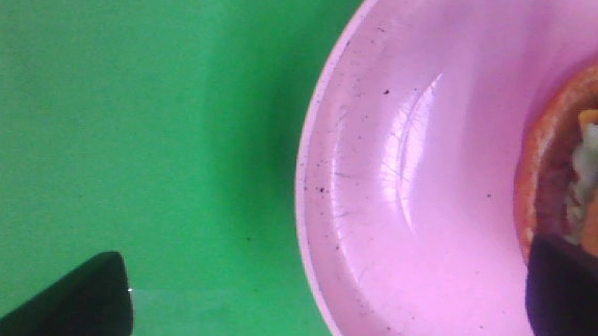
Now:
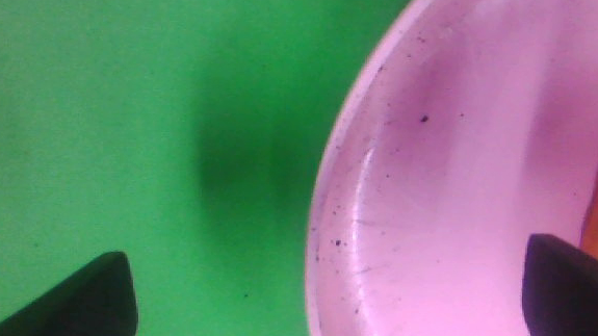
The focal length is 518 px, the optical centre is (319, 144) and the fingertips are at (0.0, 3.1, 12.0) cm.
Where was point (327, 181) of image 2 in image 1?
[311, 138]
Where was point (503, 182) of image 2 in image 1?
[450, 140]
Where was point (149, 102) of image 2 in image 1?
[172, 80]
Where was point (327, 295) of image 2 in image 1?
[313, 234]
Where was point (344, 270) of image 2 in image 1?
[327, 213]
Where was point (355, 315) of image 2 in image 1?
[336, 251]
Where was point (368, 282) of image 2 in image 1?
[346, 224]
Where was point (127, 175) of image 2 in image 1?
[154, 139]
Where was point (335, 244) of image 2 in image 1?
[319, 191]
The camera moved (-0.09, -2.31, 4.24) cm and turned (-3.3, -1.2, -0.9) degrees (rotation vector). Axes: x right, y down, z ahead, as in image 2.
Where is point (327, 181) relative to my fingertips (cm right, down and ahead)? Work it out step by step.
Match in image 1: (311, 138)
Lens distortion: small
Without the rotation = (311, 138) rotated by (3.3, 1.2, 0.9) degrees = (322, 108)
Disparity in y = 108 - 181 = -73 px
Pixels from centre = 108 - 144 = -36 px
Depth = (focal length × move down - pixels from centre × move ahead) / disparity = (518 × (-2.31) - (-36) × 4.24) / (-73) = (-1196.58 - (-152.64)) / (-73) = -1043.94 / (-73) = 14.3 cm
Right of the camera = (x - centre x) × depth / focal length = (327 - 319) × 14.3 / 518 = 0.2 cm
Down from the camera = (y - centre y) × depth / focal length = (181 - 144) × 14.3 / 518 = 1.0 cm
From the fingertips = (right, down, depth) - fingertips = (0.2, 1.0, 14.3) - (0.0, 3.1, 12.0) = (0.2, -2.1, 2.3) cm
Would the fingertips close on that exact spot? no
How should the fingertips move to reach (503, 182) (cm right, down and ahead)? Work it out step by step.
Match in image 1: (450, 140)
Lens distortion: small
Without the rotation = (450, 140) rotated by (3.3, 1.2, 0.9) degrees = (462, 112)
Disparity in y = 112 - 182 = -70 px
Pixels from centre = 112 - 144 = -32 px
Depth = (focal length × move down - pixels from centre × move ahead) / disparity = (518 × (-2.31) - (-32) × 4.24) / (-70) = (-1196.58 - (-135.68)) / (-70) = -1060.9 / (-70) = 15.2 cm
Right of the camera = (x - centre x) × depth / focal length = (503 - 319) × 15.2 / 518 = 5.4 cm
Down from the camera = (y - centre y) × depth / focal length = (182 - 144) × 15.2 / 518 = 1.1 cm
From the fingertips = (right, down, depth) - fingertips = (5.4, 1.1, 15.2) - (0.0, 3.1, 12.0) = (5.4, -2.0, 3.2) cm
Would the fingertips close on that exact spot? no
